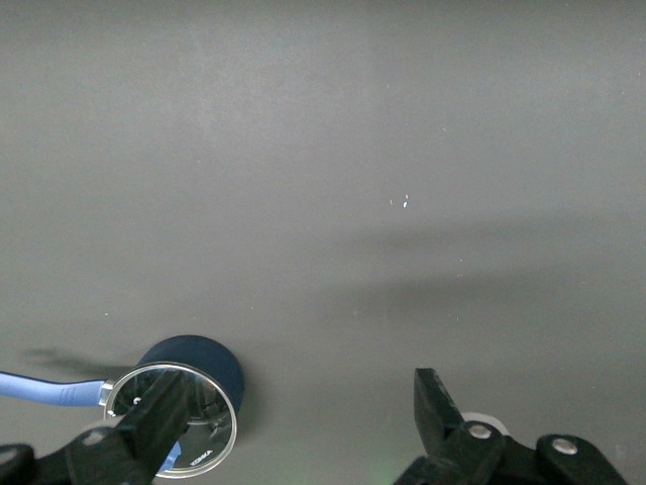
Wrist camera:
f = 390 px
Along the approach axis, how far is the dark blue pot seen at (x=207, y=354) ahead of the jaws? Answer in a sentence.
The axial distance from the jaws to the dark blue pot seen at (x=207, y=354) is 14.5 inches.

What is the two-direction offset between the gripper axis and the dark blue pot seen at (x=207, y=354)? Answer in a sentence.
The alignment correction needed for the dark blue pot seen at (x=207, y=354) in gripper coordinates is 6.1 inches to the left and 4.7 inches down.

